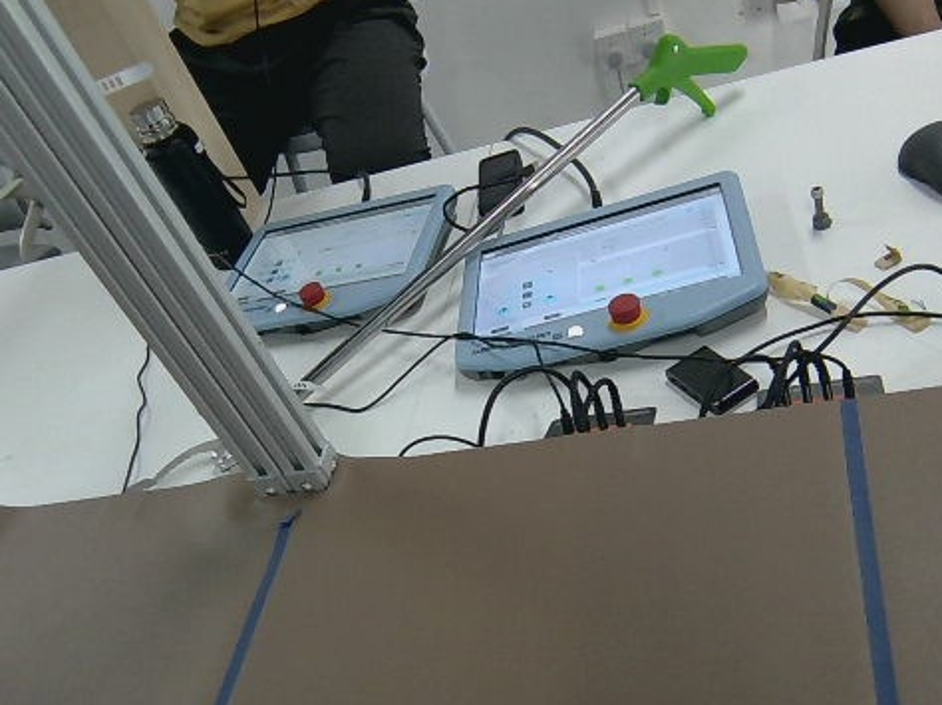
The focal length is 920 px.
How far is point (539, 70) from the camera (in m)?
2.39
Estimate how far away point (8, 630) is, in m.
0.72
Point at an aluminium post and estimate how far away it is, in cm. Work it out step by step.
Location: (142, 253)
Edges: (84, 256), (168, 201)
Apparent size = √((168 - 84)² + (256 - 201)²) = 100 px
Physical size ≈ 6.3 cm
Distance from the camera = focal length × physical size / apparent size = 920 × 6.3 / 100 = 58.0 cm
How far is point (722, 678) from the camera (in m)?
0.49
